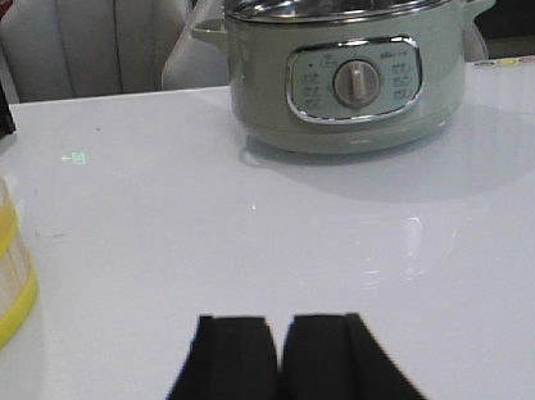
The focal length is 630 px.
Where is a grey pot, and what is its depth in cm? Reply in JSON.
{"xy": [345, 59], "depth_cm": 54.2}
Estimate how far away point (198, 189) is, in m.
0.59
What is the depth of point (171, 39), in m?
1.40
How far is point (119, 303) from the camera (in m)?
0.44
